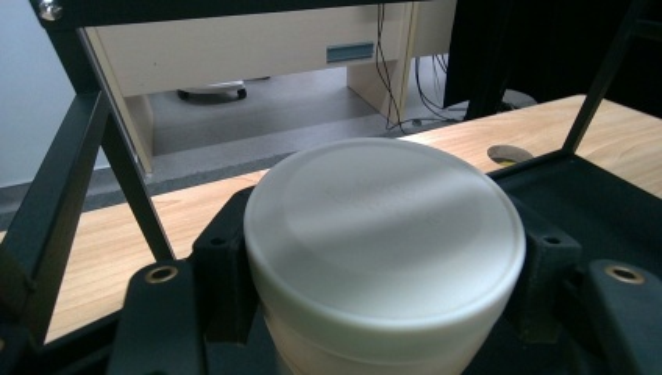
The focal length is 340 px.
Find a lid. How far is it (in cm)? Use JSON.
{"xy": [384, 235], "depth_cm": 7.1}
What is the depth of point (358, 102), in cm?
224.9
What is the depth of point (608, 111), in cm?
54.9
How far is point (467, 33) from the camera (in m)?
1.269
